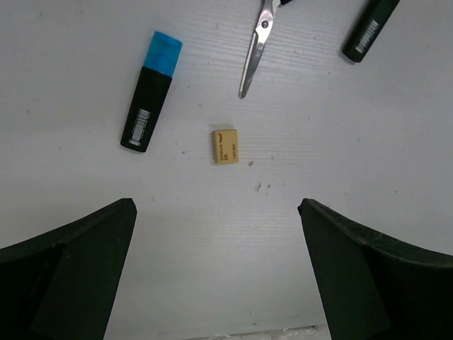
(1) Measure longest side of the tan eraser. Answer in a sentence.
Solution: The estimated length of the tan eraser is 0.032m.
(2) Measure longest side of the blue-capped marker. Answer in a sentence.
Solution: The estimated length of the blue-capped marker is 0.103m.
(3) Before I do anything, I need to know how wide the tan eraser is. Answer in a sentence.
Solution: The real width of the tan eraser is roughly 0.022m.
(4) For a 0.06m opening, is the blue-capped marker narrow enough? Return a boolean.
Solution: True
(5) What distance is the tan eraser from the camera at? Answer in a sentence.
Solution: The distance from the camera to the tan eraser comes out to 0.268m.
